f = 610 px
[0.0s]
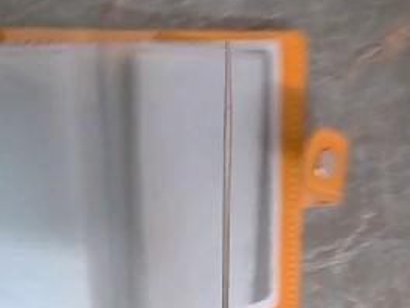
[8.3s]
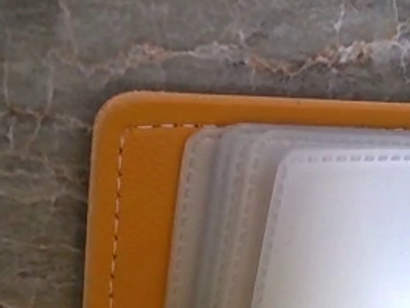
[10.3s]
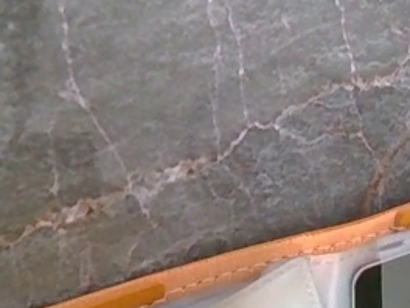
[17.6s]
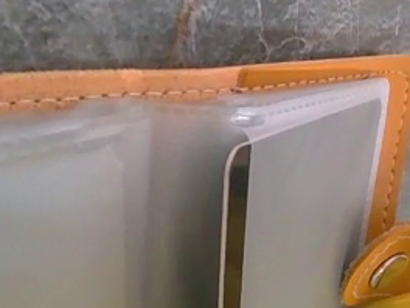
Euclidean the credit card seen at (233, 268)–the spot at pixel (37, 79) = 38 mm
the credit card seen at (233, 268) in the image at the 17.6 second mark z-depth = 88 mm
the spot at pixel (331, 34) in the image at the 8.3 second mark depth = 88 mm
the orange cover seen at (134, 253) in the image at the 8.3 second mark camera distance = 81 mm
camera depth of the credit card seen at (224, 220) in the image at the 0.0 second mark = 194 mm
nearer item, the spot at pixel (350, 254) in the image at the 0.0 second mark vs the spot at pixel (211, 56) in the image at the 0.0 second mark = the spot at pixel (211, 56) in the image at the 0.0 second mark
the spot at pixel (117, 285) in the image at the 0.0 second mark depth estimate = 173 mm
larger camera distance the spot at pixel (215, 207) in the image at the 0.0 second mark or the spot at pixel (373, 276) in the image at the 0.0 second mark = the spot at pixel (373, 276) in the image at the 0.0 second mark
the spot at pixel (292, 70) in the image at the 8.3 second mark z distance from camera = 88 mm
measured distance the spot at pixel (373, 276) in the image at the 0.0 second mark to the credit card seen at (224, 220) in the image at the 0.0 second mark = 96 mm
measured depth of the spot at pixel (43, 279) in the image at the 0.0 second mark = 159 mm
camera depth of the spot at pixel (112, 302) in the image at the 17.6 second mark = 81 mm
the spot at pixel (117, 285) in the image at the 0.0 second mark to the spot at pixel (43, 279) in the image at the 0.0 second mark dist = 23 mm
